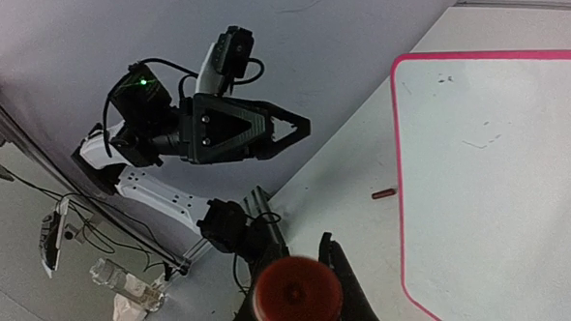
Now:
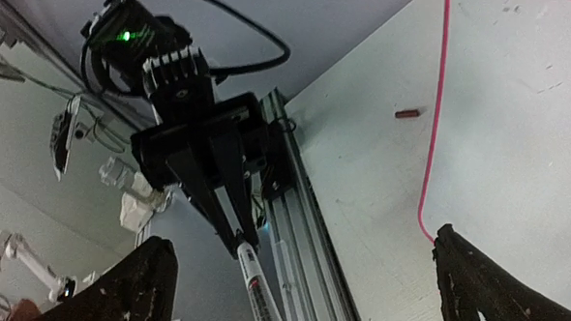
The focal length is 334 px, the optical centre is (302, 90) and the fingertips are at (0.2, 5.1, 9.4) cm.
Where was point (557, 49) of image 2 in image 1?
[491, 106]
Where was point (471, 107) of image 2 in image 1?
[429, 174]
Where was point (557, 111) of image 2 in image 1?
[500, 162]
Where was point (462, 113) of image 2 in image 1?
[423, 181]
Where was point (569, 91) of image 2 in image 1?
[506, 141]
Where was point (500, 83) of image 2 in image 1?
[448, 147]
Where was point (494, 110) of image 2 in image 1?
[447, 173]
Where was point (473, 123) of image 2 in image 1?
[432, 188]
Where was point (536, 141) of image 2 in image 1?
[488, 192]
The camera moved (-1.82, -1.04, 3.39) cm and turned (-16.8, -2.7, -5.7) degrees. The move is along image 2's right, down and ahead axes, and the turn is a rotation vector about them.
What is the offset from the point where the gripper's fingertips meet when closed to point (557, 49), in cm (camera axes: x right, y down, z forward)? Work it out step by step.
Same point in image 1: (491, 106)
Lens distortion: too large to triangulate
Estimated depth ≈ 17.3 cm
Right of the camera ≈ 16.7 cm
Down from the camera ≈ -2.7 cm
Offset = (right, down, depth) - fingertips = (16.7, -2.7, 17.3) - (0.2, 5.1, 9.4) = (16.5, -7.8, 7.9) cm
Between the fingers? no
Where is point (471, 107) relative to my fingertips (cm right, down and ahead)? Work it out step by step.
Same point in image 1: (429, 174)
Lens distortion: too large to triangulate
Estimated depth ≈ 26.4 cm
Right of the camera ≈ 14.7 cm
Down from the camera ≈ 1.5 cm
Offset = (right, down, depth) - fingertips = (14.7, 1.5, 26.4) - (0.2, 5.1, 9.4) = (14.5, -3.6, 17.0) cm
Between the fingers? no
